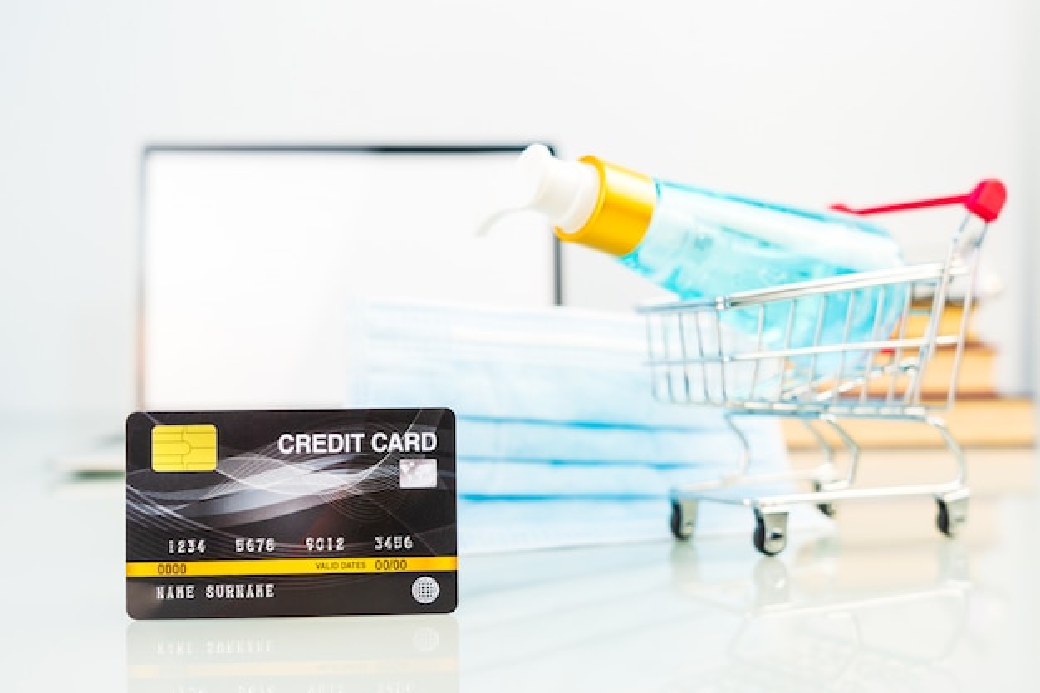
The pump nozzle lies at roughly 0.540 m from the camera.
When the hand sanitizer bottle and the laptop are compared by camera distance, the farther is the laptop.
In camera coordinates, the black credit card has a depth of 0.482 m.
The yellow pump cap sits 0.547 m from the camera.
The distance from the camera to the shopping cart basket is 0.605 m.
